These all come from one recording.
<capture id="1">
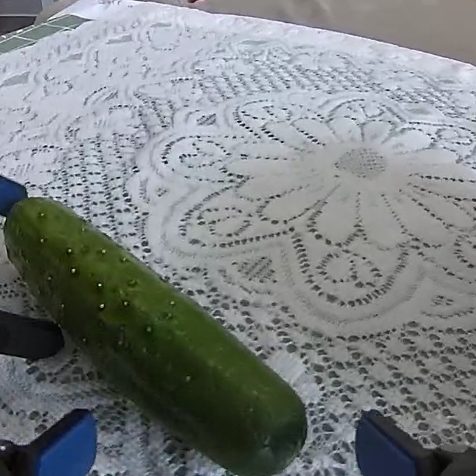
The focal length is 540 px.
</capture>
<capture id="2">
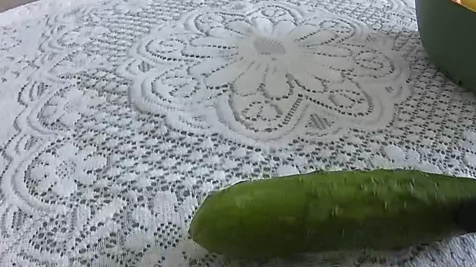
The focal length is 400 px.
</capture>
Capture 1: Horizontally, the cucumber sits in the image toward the left.
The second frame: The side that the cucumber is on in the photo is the right.
